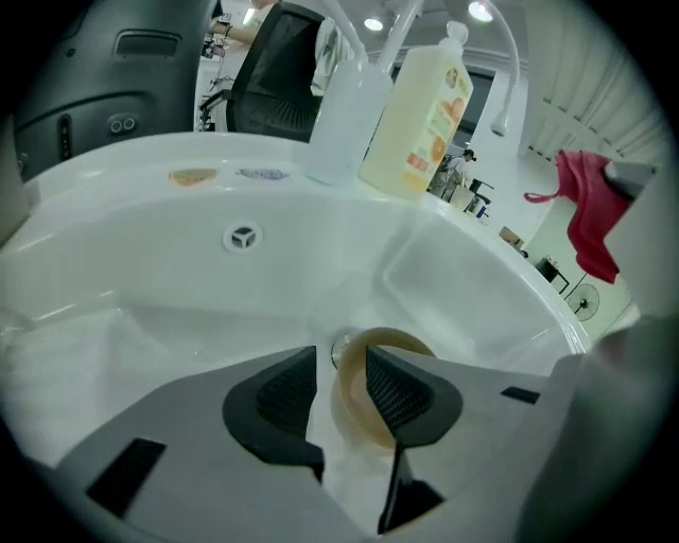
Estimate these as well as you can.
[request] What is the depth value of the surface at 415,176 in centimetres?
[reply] The depth is 18.2cm.
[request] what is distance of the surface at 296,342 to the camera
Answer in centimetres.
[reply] About 17.1cm.
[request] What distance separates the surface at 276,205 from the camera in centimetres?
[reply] Around 10.1cm.
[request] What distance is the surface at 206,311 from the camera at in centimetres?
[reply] Approximately 10.9cm.
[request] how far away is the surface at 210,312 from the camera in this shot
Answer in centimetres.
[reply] Somewhere near 11.1cm.
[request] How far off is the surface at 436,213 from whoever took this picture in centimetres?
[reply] Estimated at 23.1cm.
